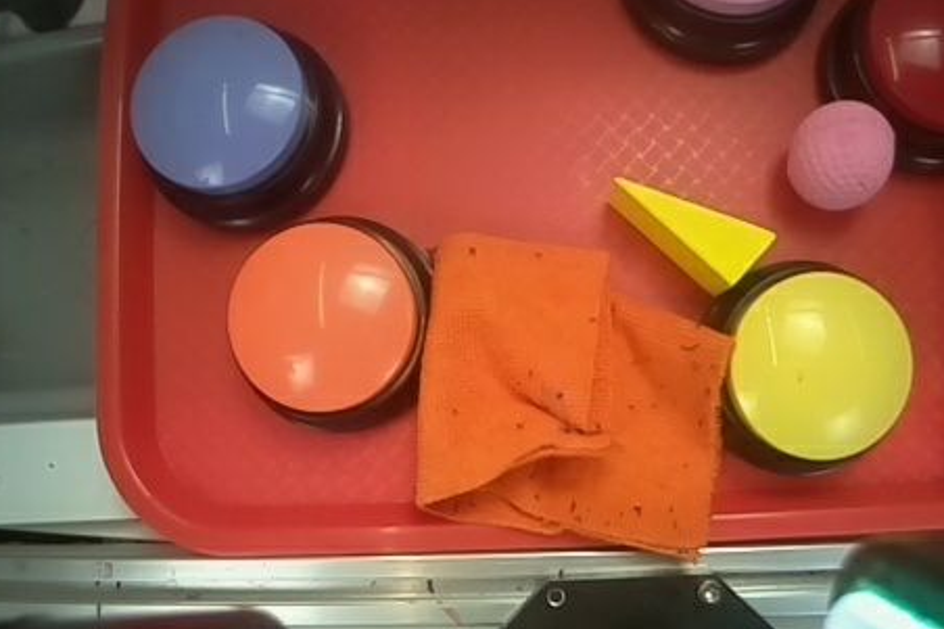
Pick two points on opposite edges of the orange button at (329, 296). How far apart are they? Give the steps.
True span ≈ 7.3 cm
Endpoints: (309, 422), (342, 218)
Span in pixels = √((342 - 309)² + (422 - 218)²) = 207 px
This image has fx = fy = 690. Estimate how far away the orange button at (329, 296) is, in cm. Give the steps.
Depth = focal length × true span / span in pixels = 690 × 7.3 / 207 = 24.3 cm
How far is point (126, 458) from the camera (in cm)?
25.1
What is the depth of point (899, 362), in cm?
24.6
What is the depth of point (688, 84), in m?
0.27
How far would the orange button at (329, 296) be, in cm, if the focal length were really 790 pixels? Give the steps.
Depth = focal length × true span / span in pixels = 790 × 7.3 / 207 = 27.9 cm
